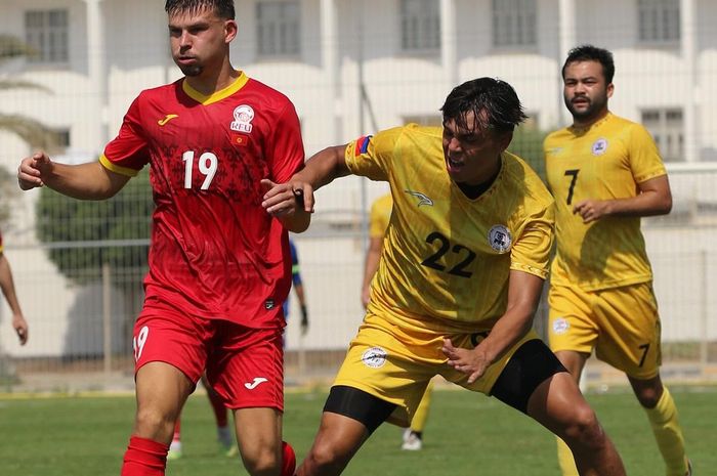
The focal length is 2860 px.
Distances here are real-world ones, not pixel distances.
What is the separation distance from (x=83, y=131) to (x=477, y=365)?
29.6 meters

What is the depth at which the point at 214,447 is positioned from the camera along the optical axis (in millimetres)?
24312

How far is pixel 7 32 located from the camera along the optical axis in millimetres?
60437

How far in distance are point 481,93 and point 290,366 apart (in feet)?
94.8

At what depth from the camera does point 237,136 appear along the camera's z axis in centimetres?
1325

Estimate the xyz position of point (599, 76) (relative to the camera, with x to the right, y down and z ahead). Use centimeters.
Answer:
(150, -101, 1781)

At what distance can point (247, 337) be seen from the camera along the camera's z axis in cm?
1341

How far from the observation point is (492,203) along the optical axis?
1285 cm

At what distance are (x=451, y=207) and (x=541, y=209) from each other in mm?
419

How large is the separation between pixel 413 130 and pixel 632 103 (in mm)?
26740

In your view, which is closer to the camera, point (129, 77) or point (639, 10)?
point (129, 77)

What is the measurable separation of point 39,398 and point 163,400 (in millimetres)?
25748

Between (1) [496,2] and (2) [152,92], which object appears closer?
(2) [152,92]

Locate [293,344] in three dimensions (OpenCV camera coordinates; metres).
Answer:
(-0.99, 1.62, 43.56)

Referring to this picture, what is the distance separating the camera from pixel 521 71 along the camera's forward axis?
41156 mm

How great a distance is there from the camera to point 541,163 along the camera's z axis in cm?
3900

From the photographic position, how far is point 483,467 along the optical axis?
20656mm

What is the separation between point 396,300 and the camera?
13492 millimetres

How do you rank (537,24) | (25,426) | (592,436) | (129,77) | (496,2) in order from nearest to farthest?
(592,436), (25,426), (129,77), (537,24), (496,2)

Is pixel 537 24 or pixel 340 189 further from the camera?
pixel 537 24

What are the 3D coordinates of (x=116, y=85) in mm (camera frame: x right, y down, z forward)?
(-3455, -2176, 40781)

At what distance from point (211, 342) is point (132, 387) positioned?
86.7ft

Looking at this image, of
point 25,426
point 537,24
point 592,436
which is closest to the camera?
point 592,436
